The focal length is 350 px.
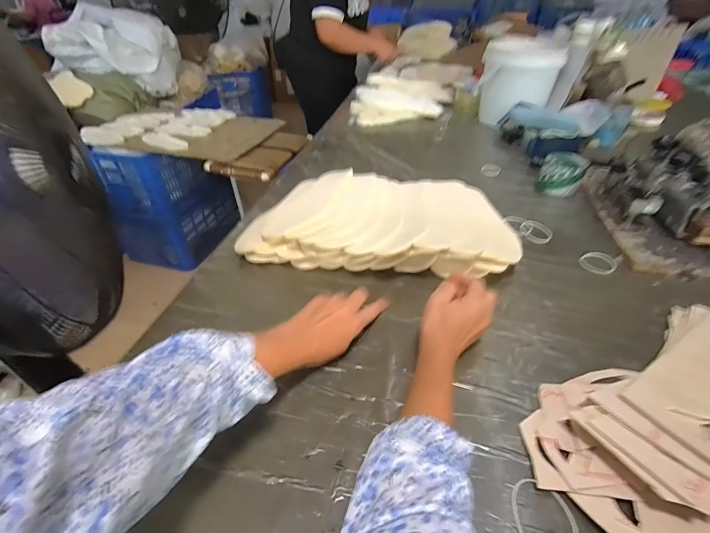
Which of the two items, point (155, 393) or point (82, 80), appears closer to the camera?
point (155, 393)

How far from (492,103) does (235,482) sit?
1084 millimetres

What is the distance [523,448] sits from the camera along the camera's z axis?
336 millimetres

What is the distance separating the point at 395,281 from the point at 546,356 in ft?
0.712

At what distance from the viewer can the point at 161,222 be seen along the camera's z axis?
5.103 feet

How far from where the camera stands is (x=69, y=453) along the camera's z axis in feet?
0.603

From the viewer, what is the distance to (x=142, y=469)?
211 millimetres

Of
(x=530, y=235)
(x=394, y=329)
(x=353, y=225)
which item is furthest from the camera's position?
(x=530, y=235)

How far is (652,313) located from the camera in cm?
46.6

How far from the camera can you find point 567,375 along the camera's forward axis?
39.4 centimetres

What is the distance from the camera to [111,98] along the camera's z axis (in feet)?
5.025

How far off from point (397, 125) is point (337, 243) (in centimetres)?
66.0

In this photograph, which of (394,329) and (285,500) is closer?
(285,500)

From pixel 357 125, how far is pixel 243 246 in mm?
629

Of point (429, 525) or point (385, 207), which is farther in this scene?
point (385, 207)

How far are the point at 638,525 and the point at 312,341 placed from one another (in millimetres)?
319

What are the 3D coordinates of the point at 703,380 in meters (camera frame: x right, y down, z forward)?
(0.350, 0.114, 0.351)

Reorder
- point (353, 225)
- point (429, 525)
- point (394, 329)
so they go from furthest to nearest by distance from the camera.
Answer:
point (353, 225), point (394, 329), point (429, 525)

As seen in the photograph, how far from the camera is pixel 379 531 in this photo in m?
0.227

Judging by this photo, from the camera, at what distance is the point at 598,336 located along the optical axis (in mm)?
440

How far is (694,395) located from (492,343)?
18.6 centimetres

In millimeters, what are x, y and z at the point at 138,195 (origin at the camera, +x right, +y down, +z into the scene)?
(-899, -296, 1451)

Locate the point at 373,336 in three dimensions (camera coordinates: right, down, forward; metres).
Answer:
(0.023, 0.089, 0.444)
